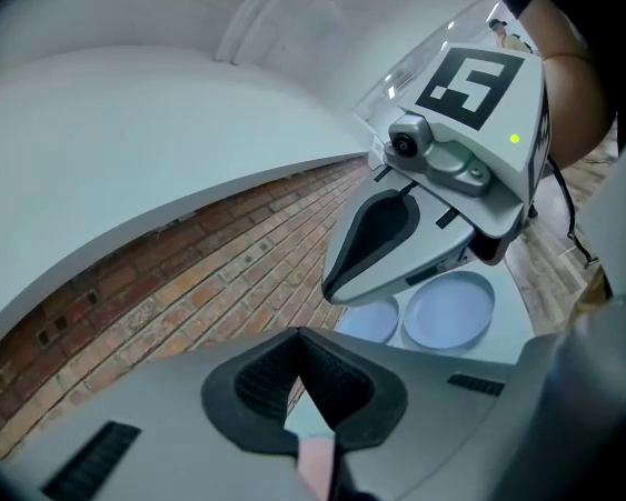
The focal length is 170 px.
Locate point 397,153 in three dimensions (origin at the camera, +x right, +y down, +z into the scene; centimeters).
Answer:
(5.9, -6.6, 10.2)

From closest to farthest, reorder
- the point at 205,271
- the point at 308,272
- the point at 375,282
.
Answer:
the point at 375,282, the point at 205,271, the point at 308,272

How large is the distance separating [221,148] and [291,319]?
0.673 metres

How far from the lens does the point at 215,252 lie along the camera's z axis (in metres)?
0.491

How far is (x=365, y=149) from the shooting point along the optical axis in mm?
2229

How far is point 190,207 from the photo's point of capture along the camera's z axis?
432mm

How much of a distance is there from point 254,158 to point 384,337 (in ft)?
2.548

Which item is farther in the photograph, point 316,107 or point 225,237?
point 316,107

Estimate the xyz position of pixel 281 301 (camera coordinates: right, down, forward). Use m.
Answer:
(-0.109, 0.183, 0.579)

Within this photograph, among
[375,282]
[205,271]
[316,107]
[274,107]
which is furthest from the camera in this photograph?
[316,107]

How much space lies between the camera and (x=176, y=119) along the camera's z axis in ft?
1.347

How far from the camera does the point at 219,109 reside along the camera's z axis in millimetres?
584

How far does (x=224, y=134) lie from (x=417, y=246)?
2.480 ft

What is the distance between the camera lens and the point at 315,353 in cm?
8.7

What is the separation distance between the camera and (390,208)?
12.5 centimetres

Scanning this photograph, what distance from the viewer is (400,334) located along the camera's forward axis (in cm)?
44.0

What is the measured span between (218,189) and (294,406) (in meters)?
0.747

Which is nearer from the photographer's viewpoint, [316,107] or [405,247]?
[405,247]

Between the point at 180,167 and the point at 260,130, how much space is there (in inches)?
19.89

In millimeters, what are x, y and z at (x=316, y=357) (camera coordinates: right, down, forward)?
(3, 60, 86)

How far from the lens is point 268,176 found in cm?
67.8

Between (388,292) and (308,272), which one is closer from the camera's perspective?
(388,292)

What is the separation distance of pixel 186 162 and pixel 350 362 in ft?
1.957
